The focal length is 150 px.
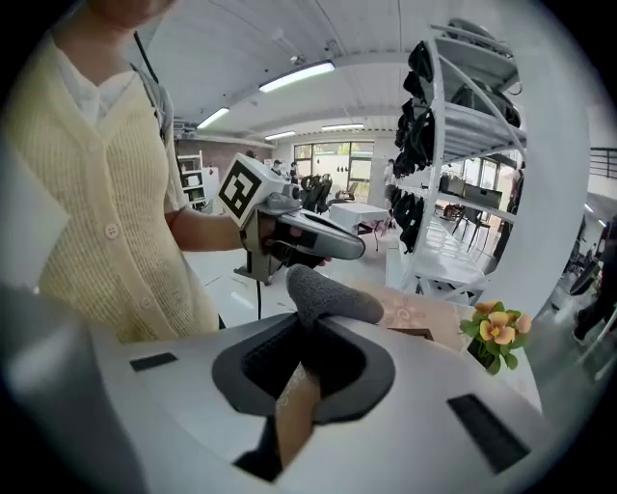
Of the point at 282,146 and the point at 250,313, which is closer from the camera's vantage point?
the point at 250,313

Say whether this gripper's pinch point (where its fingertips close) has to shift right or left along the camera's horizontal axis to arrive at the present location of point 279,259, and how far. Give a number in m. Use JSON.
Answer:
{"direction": "left", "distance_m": 0.034}

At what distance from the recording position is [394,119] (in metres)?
2.802

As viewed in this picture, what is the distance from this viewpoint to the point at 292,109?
2.919 meters

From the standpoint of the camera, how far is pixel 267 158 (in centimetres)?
517.9

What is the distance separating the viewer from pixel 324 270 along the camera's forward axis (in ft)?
5.834

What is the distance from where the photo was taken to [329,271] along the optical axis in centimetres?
175.6

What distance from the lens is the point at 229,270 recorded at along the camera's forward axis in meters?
1.678

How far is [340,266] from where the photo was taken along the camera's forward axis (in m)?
1.849

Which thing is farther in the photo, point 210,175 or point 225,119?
point 210,175

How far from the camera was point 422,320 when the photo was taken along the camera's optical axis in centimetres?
26.6

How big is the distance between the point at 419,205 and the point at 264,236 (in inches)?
28.99

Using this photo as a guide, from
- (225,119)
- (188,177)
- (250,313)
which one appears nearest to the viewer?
(250,313)

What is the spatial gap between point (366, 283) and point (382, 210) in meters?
1.839

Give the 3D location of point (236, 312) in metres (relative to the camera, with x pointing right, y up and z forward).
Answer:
(-0.633, -0.609, 1.138)

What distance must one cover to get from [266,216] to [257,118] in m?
4.893

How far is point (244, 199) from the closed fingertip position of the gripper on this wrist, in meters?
0.129

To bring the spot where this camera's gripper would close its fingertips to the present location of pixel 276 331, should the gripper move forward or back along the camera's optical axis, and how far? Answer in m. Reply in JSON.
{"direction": "back", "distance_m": 0.031}

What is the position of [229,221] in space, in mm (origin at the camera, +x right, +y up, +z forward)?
(-136, 37, 232)

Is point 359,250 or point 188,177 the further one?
point 188,177

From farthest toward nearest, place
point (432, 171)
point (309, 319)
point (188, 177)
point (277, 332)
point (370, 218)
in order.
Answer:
1. point (188, 177)
2. point (370, 218)
3. point (432, 171)
4. point (309, 319)
5. point (277, 332)

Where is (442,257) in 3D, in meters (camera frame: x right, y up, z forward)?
(0.925, -0.099, 0.806)

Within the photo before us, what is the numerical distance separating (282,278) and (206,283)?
89.0cm

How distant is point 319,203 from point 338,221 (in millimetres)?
865

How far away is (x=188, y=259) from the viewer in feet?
6.142

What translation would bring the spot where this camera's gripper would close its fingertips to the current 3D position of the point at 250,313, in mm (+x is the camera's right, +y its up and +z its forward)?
(-500, -555, 1036)

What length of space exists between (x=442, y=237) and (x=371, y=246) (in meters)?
1.250
